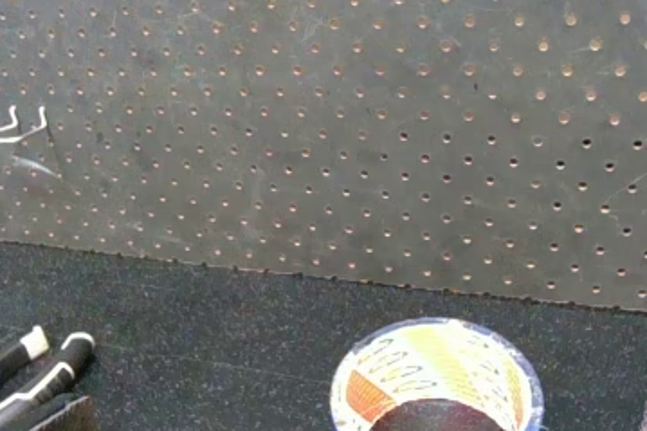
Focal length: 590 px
Q: Is moving left what the tape roll must do to come in line with the stationary gripper?
A. Yes
B. No
A: A.
Q: Would you say the pegboard at (x=608, y=110) is to the left of my fingertips?
A. Yes
B. No
A: B.
Q: Determine whether the pegboard at (x=608, y=110) is down or up from the tape roll in the image.
A. up
B. down
A: A.
